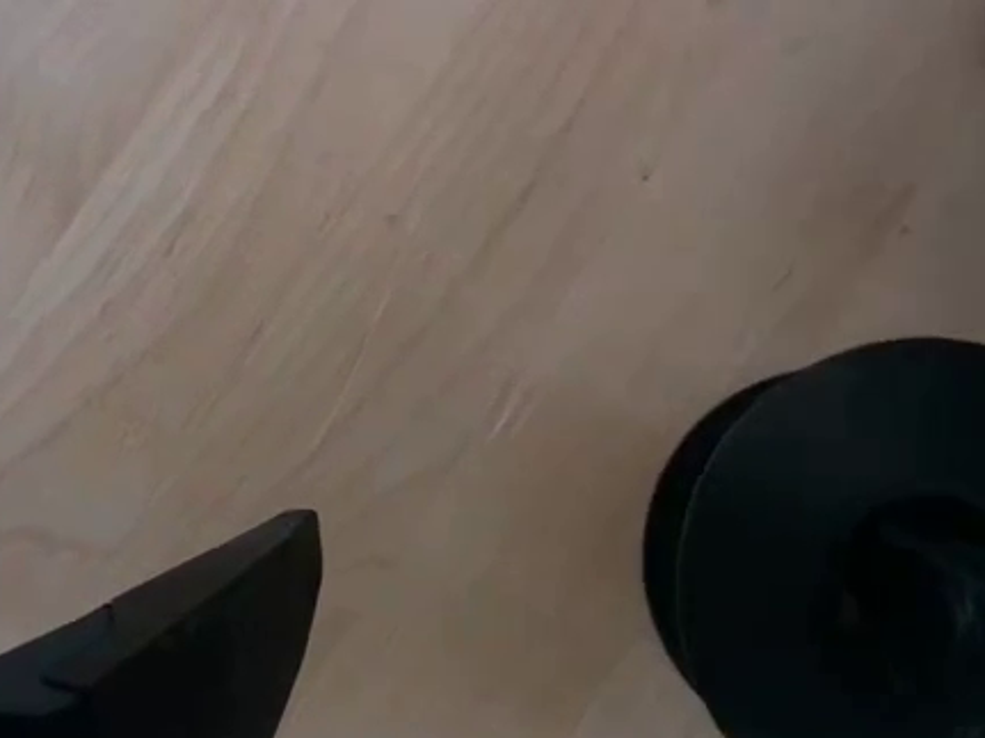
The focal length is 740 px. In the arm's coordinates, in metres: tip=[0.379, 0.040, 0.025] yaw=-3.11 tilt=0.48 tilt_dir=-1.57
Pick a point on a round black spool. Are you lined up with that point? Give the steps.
Round black spool: at (929, 442)
Going straight down, the gripper lands at: (575, 541)
Gap right in the picture ≈ 0.044 m
Gap up in the picture ≈ 0.014 m
Picture right, in the arm's axes = (cos(yaw), sin(yaw)) = (cos(-3.11), sin(-3.11)) = (-1.000, -0.032)
Picture up, in the arm's axes = (-sin(yaw), cos(yaw)) = (0.032, -1.000)
Move = gap right × picture right + gap up × picture up = 0.044 × (-1.000, -0.032) + 0.014 × (0.032, -1.000) = (-0.044, -0.015) m
New position = tip + move = (0.379, 0.040) + (-0.044, -0.015) = (0.335, 0.025) m
Length of the move = √((-0.044)² + (-0.015)²) = 0.046 m
Lined up (within 0.02 m)? 0.046 ≥ 0.02, so no
